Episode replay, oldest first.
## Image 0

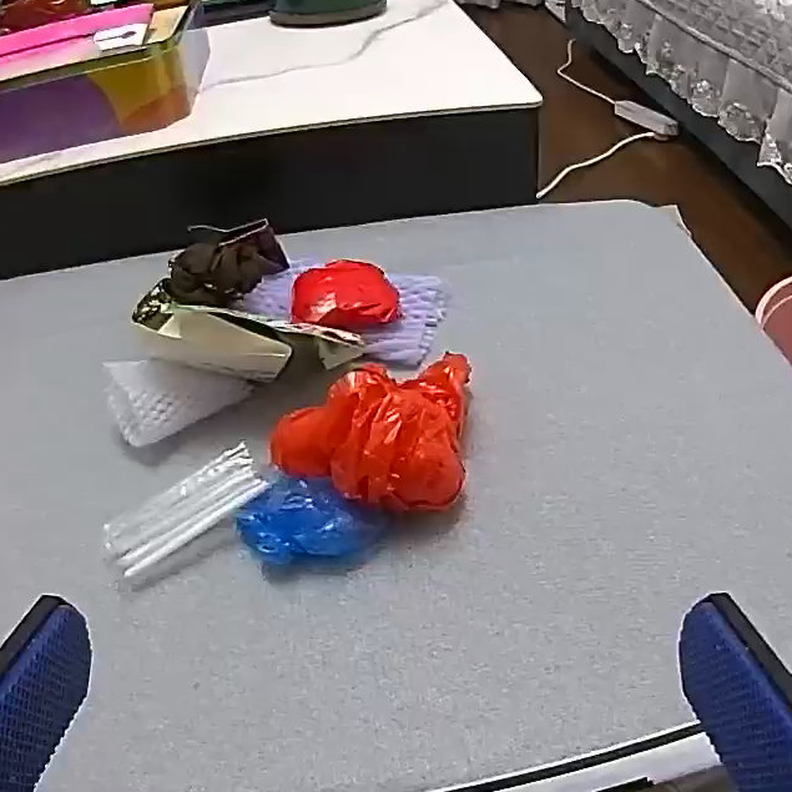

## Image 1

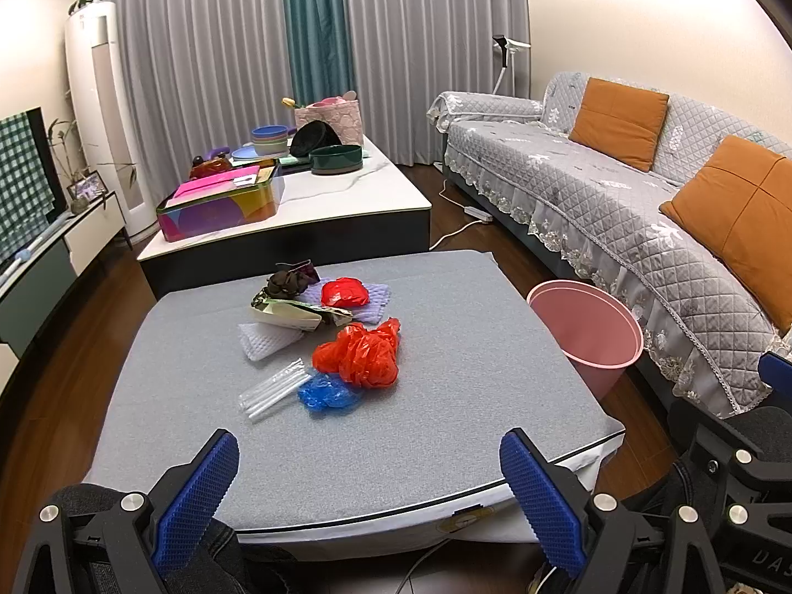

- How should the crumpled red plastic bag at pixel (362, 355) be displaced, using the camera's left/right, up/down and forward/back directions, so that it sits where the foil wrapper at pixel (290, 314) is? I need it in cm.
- 9.4 cm to the left, 5.0 cm up, 5.9 cm forward
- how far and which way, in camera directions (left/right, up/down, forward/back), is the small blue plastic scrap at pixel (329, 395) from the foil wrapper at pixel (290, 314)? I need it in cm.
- 5.6 cm to the right, 9.6 cm down, 4.8 cm back
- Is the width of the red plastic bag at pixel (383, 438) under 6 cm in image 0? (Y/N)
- N
